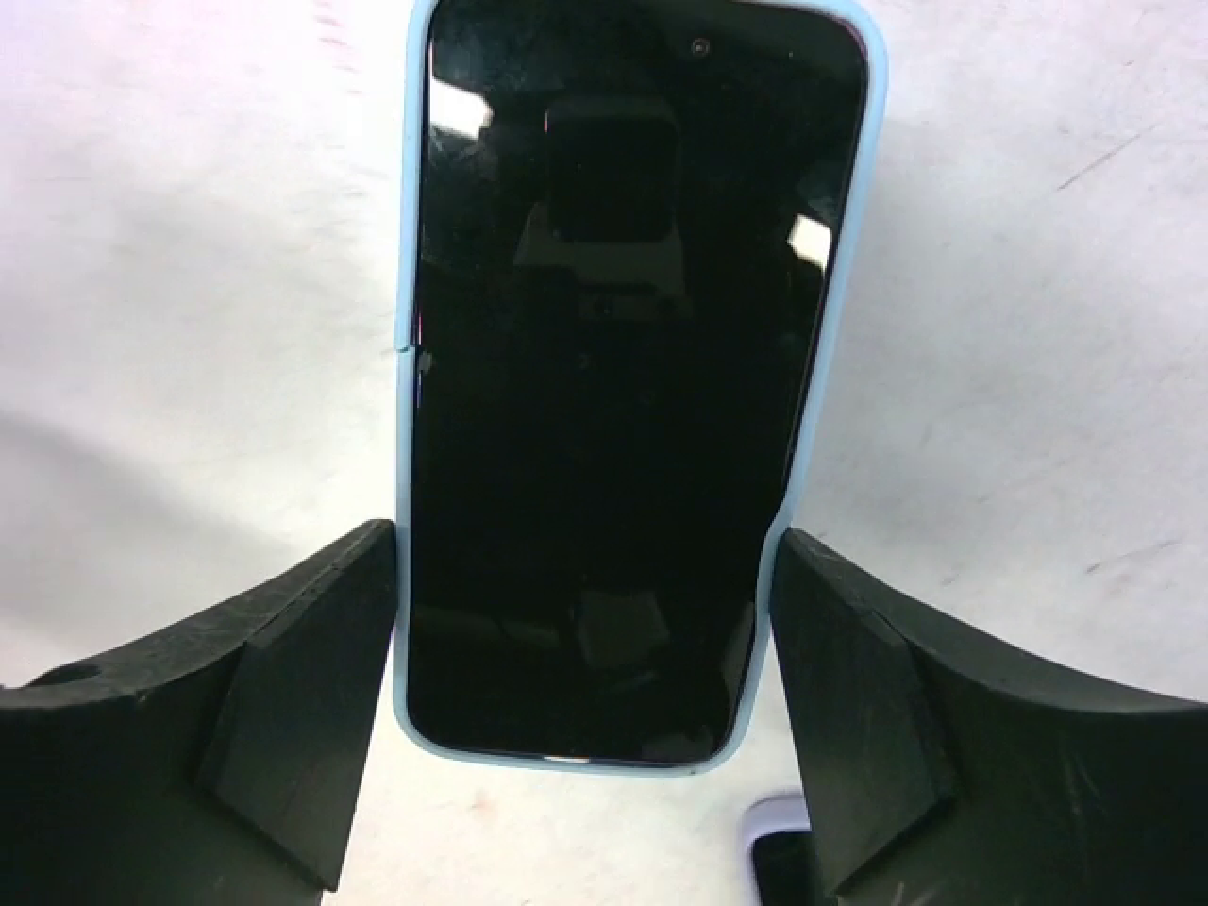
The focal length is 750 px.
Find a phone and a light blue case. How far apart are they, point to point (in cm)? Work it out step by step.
Phone: pixel (635, 174), depth: about 11.4 cm
Light blue case: pixel (412, 123), depth: about 11.4 cm
Offset across the image: about 3.5 cm
Depth offset = 11.4 - 11.4 = 0.0 cm
Straight-line distance = sqrt(offset across the image^2 + depth offset^2) = sqrt(3.5^2 + 0.0^2) = 3.5 cm
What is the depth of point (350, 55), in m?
0.188
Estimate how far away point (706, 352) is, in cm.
12.4
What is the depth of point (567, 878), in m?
0.261
